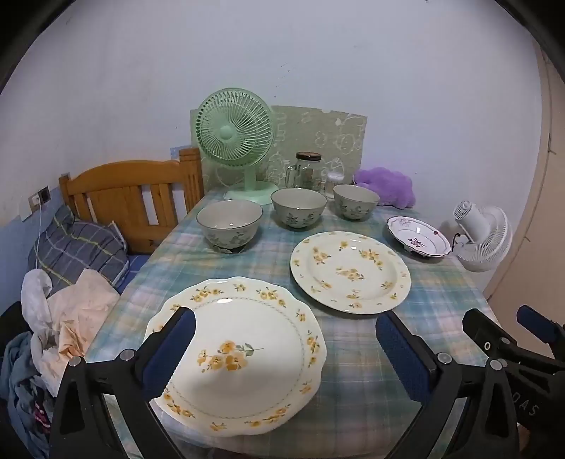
Comparing how far point [319, 253] and point [427, 90] are from the camera, the farther is point [427, 90].
In the real scene, point [252, 106] and point [271, 224] are separated by 0.287 m, point to point.
The estimated depth of point [316, 388] from the camera is 0.176 m.
Comparing point [126, 301] with point [252, 106], the object at greater depth is point [252, 106].
Point [211, 354] sits 0.229 m from the camera.
Point [316, 388] and point [427, 90] are 0.883 m apart.
The camera sees point [271, 224] at a depth of 0.512 m.
